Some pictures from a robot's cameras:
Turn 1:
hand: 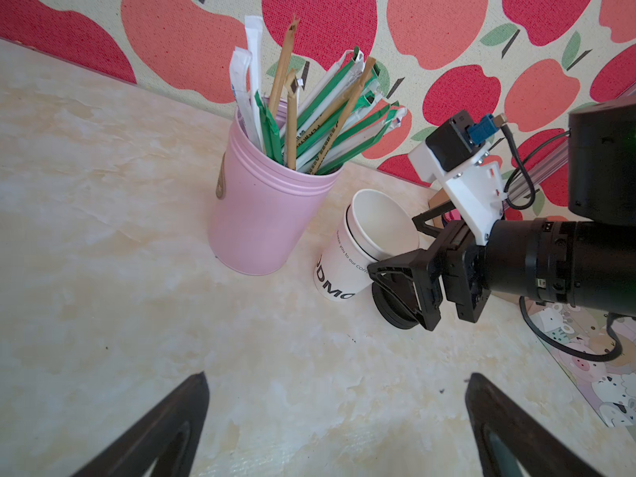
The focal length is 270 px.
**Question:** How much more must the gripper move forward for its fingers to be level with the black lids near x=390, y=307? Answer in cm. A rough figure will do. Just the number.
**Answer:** 23

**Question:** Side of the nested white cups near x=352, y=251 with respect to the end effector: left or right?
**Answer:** right

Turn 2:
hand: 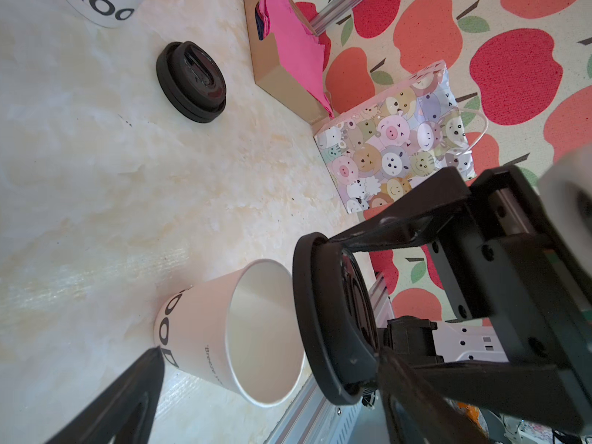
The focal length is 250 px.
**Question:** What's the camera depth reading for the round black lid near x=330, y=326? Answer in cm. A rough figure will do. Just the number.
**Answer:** 11

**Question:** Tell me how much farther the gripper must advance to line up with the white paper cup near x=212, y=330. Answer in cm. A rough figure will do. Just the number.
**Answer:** 4

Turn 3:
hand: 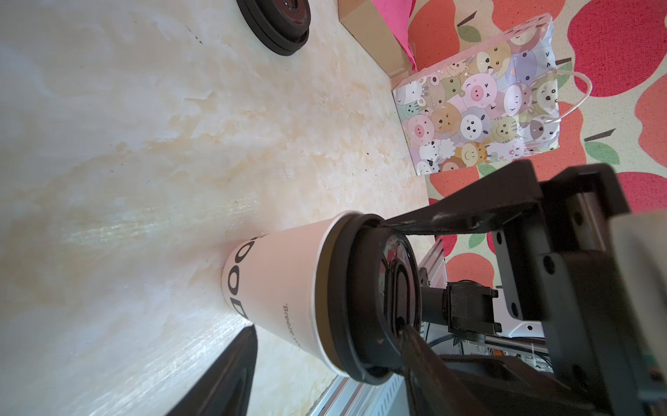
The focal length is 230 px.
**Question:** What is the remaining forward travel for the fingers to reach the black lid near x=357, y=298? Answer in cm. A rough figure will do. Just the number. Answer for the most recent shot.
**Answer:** 2

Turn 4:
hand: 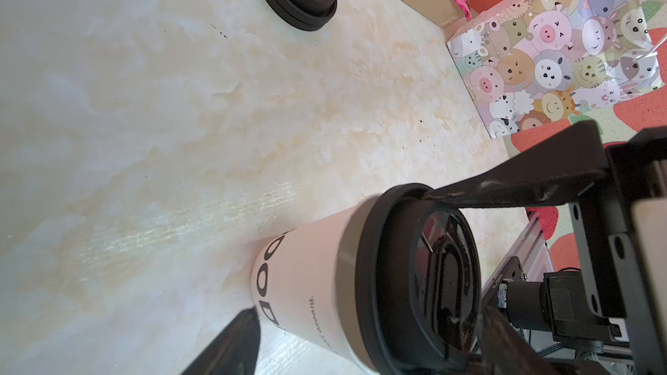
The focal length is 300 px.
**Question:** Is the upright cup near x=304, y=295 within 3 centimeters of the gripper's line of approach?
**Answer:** Nope

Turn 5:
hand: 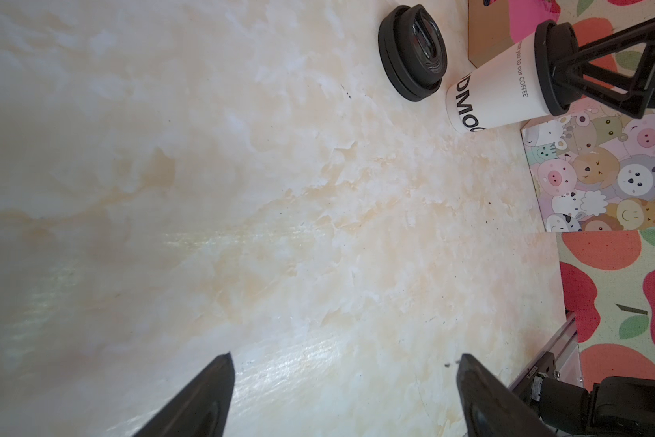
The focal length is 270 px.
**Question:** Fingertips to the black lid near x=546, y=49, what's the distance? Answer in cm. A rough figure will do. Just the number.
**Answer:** 32

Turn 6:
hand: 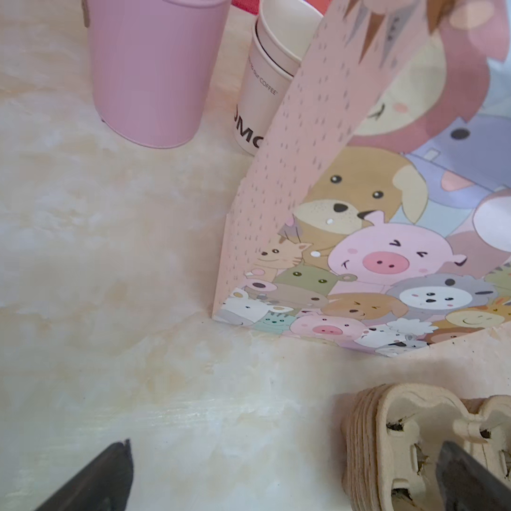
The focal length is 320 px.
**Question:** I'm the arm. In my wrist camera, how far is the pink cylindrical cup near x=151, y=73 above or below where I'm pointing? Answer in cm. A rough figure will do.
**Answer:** up: 11

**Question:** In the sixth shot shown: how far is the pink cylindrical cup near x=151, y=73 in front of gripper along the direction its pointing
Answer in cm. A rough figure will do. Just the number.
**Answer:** 24

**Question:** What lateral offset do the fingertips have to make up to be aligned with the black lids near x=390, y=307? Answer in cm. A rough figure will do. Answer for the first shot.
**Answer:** right: 8

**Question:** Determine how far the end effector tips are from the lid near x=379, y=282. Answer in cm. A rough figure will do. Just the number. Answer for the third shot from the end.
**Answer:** 3

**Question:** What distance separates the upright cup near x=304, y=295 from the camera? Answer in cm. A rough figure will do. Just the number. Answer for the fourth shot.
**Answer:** 16

